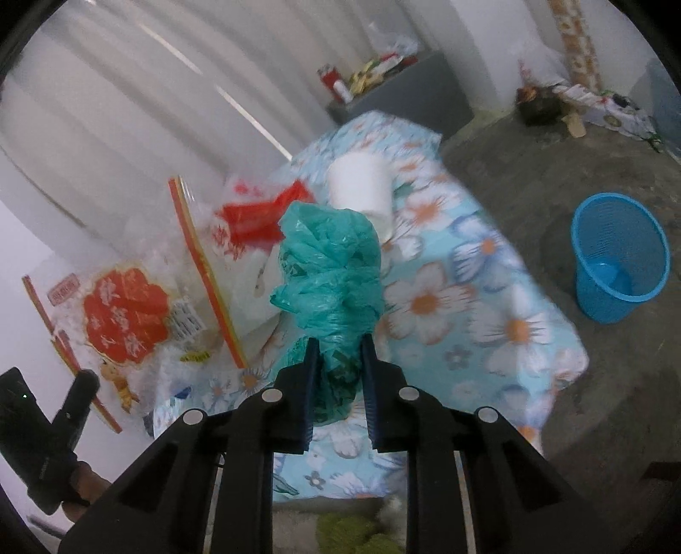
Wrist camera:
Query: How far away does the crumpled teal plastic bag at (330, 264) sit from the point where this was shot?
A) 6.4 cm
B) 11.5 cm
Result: B
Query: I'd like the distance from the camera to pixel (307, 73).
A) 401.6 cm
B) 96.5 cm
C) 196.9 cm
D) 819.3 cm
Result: B
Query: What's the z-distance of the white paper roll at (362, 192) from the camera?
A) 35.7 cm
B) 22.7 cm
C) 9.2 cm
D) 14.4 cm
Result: B
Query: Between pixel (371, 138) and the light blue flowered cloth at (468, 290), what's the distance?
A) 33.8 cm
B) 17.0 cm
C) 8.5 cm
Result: A
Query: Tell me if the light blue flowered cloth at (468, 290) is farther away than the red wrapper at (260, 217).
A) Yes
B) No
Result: B
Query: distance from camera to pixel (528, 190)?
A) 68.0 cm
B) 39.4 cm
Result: A
